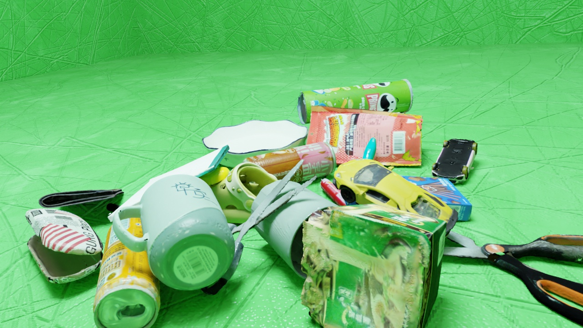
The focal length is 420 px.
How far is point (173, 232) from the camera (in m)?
0.38
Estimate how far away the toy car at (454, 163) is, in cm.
68.0
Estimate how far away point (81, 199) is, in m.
0.62
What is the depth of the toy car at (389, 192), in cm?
49.6
